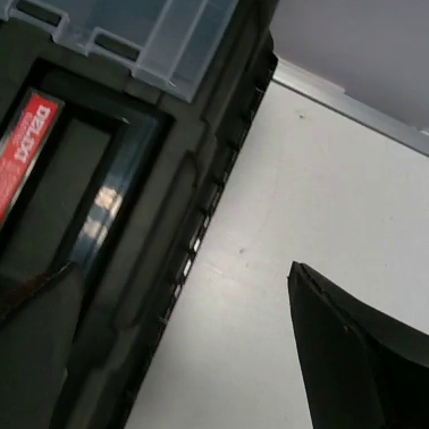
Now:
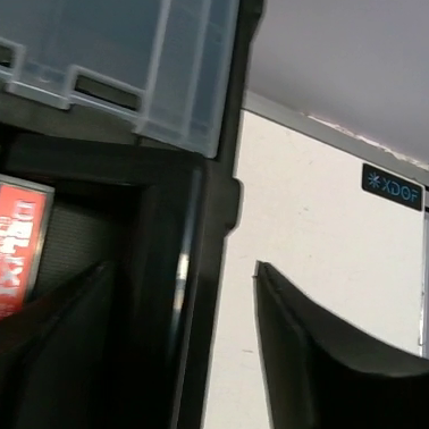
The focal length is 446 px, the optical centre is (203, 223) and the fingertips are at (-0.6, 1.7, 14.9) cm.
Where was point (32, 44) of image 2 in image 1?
[77, 14]
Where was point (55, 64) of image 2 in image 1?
[87, 26]
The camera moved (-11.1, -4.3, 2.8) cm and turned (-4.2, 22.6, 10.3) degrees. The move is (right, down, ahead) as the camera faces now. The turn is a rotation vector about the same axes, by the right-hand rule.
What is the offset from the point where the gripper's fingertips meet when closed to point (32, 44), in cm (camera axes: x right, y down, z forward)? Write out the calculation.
In image 1: (77, 14)
Lens distortion: small
With the camera's turn undone = (77, 14) rotated by (4.2, -22.6, -10.3) degrees = (-216, -35)
Disparity in x = -216 - 32 = -248 px
Pixels from centre = -216 - 203 = -419 px
Depth = (focal length * move right - pixels from centre * move ahead) / disparity = (446 * (-11.1) - (-419) * 2.8) / (-248) = (-4950.6 - (-1173.2)) / (-248) = -3777.4 / (-248) = 15.2 cm
Right of the camera = (x - centre x) * depth / focal length = (32 - 203) * 15.2 / 446 = -5.8 cm
Down from the camera = (y - centre y) * depth / focal length = (44 - 223) * 15.2 / 446 = -6.1 cm
Offset = (right, down, depth) - fingertips = (-5.8, -6.1, 15.2) - (-0.6, 1.7, 14.9) = (-5.2, -7.8, 0.3) cm
Between the fingers? no
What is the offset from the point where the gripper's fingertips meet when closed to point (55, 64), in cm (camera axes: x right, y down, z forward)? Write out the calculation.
In image 1: (87, 26)
Lens distortion: small
With the camera's turn undone = (87, 26) rotated by (4.2, -22.6, -10.3) degrees = (-196, -19)
Disparity in x = -196 - 55 = -251 px
Pixels from centre = -196 - 203 = -399 px
Depth = (focal length * move right - pixels from centre * move ahead) / disparity = (446 * (-11.1) - (-399) * 2.8) / (-251) = (-4950.6 - (-1117.2)) / (-251) = -3833.4 / (-251) = 15.3 cm
Right of the camera = (x - centre x) * depth / focal length = (55 - 203) * 15.3 / 446 = -5.1 cm
Down from the camera = (y - centre y) * depth / focal length = (64 - 223) * 15.3 / 446 = -5.5 cm
Offset = (right, down, depth) - fingertips = (-5.1, -5.5, 15.3) - (-0.6, 1.7, 14.9) = (-4.5, -7.2, 0.4) cm
Between the fingers? no
